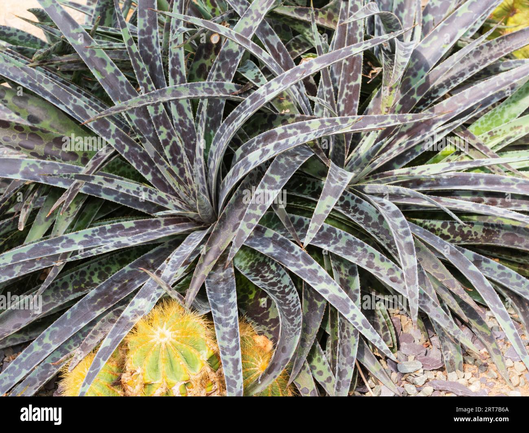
How far away does the strap-shaped leaf located at (143,303) sit from the point where this was shot? Answer in a sentence.
=> The strap-shaped leaf located at (143,303) has a depth from the camera of 97.2 centimetres.
Say which is more distant from the camera: the spot at (115,209) or the globular cactus located at (171,355). Answer in a sentence.
=> Comparing the spot at (115,209) with the globular cactus located at (171,355), the object at greater depth is the spot at (115,209).
Give me the range from the camera to the slate chip located at (455,388). Answer in a sentence.
=> Relative to the camera, the slate chip located at (455,388) sits at a depth of 111.1 centimetres.
